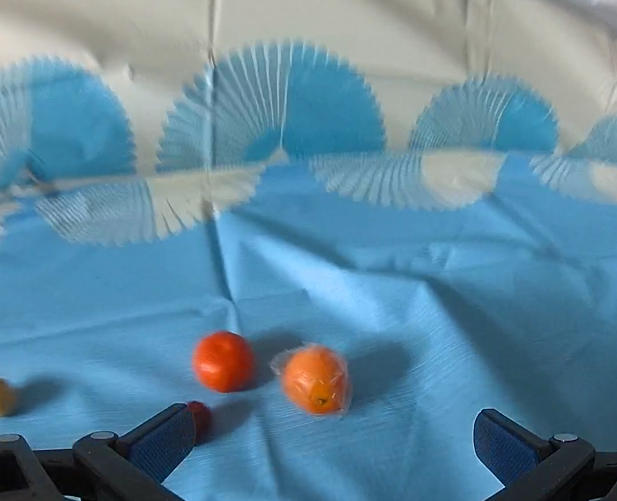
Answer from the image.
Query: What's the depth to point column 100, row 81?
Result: About 40.9 centimetres
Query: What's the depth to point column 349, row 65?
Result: About 47.4 centimetres
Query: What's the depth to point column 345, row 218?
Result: About 40.4 centimetres
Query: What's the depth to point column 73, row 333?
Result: About 27.7 centimetres
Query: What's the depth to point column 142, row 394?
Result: About 23.5 centimetres
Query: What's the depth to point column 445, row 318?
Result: About 26.8 centimetres
